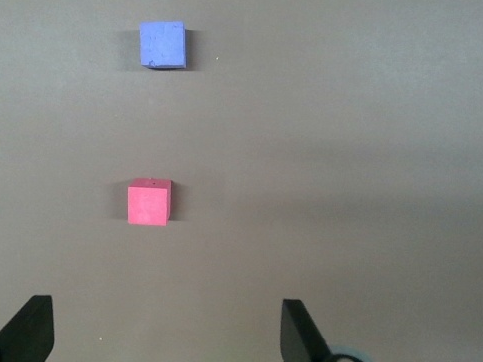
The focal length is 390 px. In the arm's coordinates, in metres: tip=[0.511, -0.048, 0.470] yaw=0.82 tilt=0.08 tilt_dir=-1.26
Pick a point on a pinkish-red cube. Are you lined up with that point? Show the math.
Pinkish-red cube: at (150, 194)
Spot straight below the gripper: (197, 166)
Offset right in the image ~ -0.070 m
Offset up in the image ~ -0.034 m
Image right, in the arm's axes = (cos(yaw), sin(yaw)) = (cos(0.82), sin(0.82)) = (0.682, 0.731)
Image up, in the arm's axes = (-sin(yaw), cos(yaw)) = (-0.731, 0.682)
Move = offset right * image right + offset up * image up = -0.070 * (0.682, 0.731) + (-0.034) * (-0.731, 0.682) = (-0.023, -0.074) m
Goal = tip + move = (0.511, -0.048) + (-0.023, -0.074) = (0.488, -0.122) m
Distance to move = sqrt((-0.023)**2 + (-0.074)**2) = 0.077 m
Lined up (within 0.02 m)? 0.077 >= 0.02, so no
